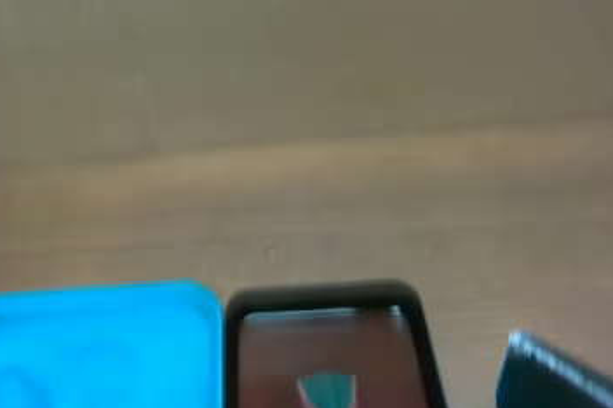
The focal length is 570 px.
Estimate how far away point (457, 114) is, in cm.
73.7
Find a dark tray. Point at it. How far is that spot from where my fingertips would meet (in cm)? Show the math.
Where the fingertips would meet: pixel (223, 364), depth ≈ 9.5 cm
Dark tray: pixel (230, 403), depth ≈ 51.2 cm
Forward = object depth − fingertip depth = 51.2 − 9.5 = 41.7 cm
Right of the fingertips ≈ 0.6 cm
Down from the fingertips ≈ 19.0 cm
Total distance = √(forward² + right² + down²) = √(41.7² + 0.6² + 19.0²) = 45.8 cm
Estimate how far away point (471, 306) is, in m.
0.556
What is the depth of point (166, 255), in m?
0.662
